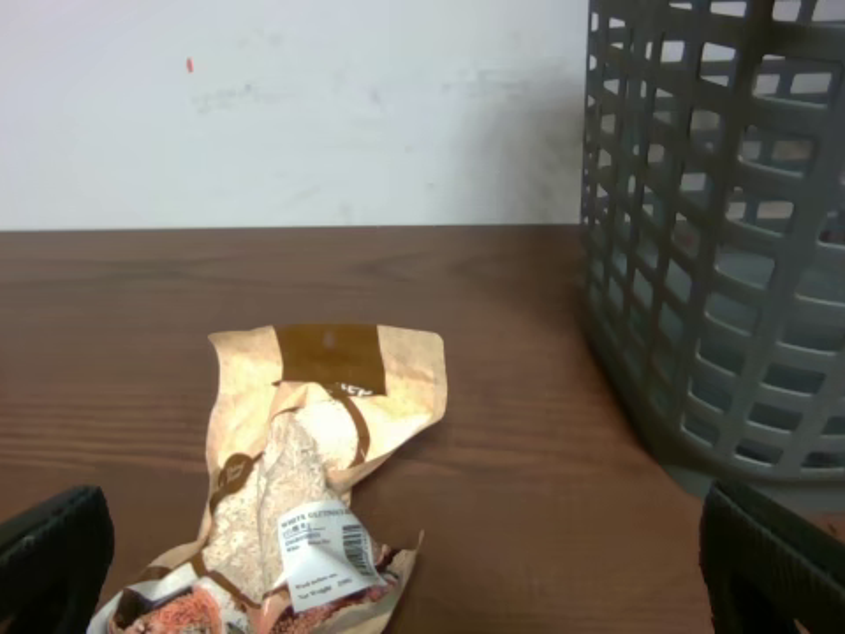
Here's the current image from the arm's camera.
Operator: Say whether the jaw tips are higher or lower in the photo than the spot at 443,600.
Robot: higher
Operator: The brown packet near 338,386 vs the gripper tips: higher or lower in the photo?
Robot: higher
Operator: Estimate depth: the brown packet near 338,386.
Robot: 336 mm
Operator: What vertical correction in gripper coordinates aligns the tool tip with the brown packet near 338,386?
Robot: down: 112 mm
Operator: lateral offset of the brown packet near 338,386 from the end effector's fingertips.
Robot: left: 24 mm
